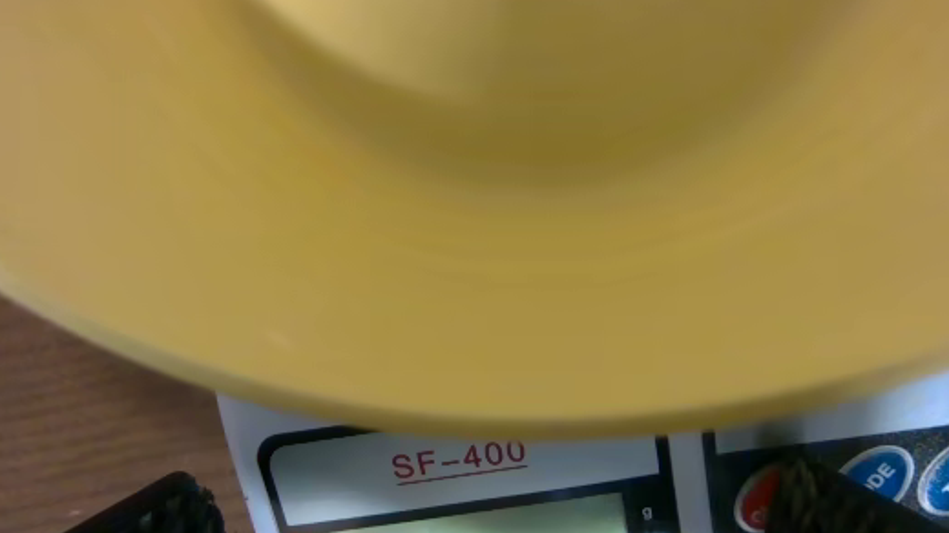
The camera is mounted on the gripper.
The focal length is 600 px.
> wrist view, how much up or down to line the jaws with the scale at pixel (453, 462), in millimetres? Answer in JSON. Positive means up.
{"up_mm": 3}
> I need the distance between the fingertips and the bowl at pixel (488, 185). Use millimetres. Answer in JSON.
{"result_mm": 53}
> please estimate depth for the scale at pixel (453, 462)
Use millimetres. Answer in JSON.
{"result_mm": 99}
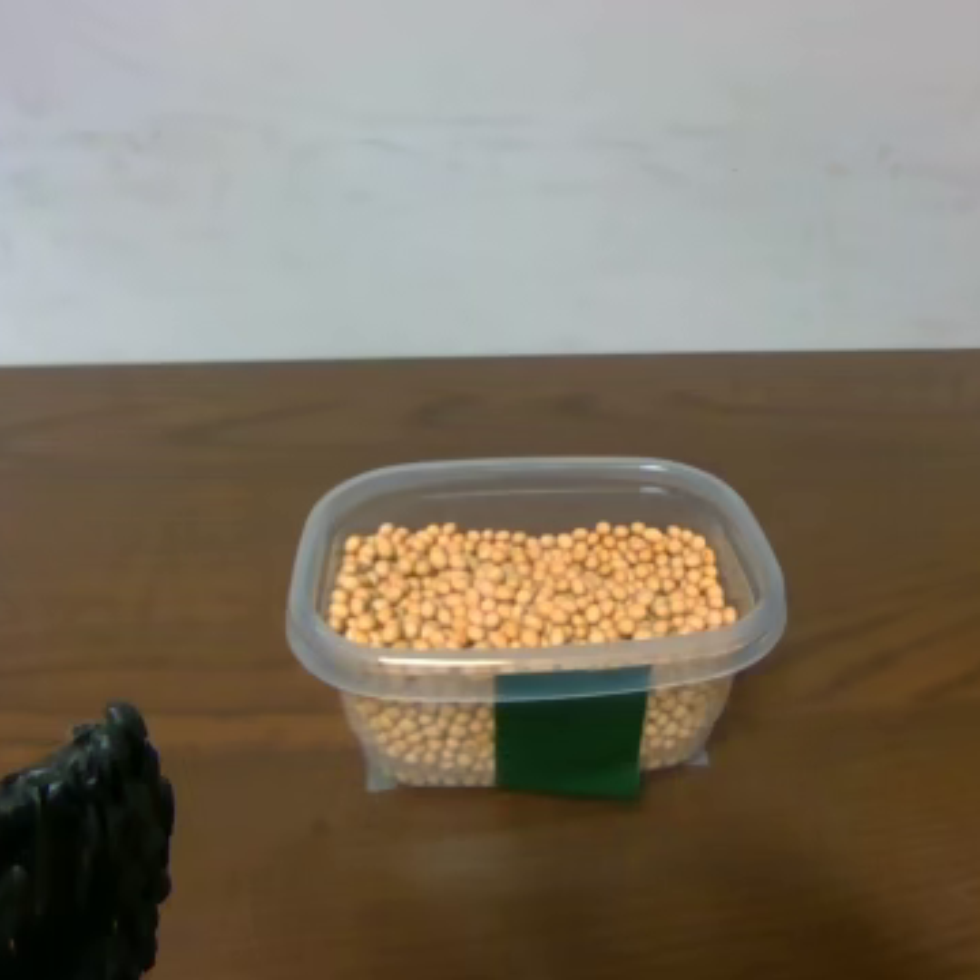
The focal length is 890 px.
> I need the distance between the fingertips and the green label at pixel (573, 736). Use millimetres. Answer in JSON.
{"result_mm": 188}
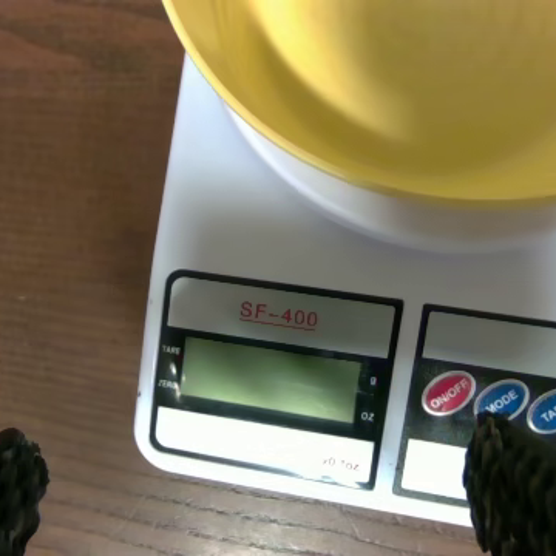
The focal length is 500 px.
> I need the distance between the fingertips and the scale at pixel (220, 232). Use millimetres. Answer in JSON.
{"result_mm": 71}
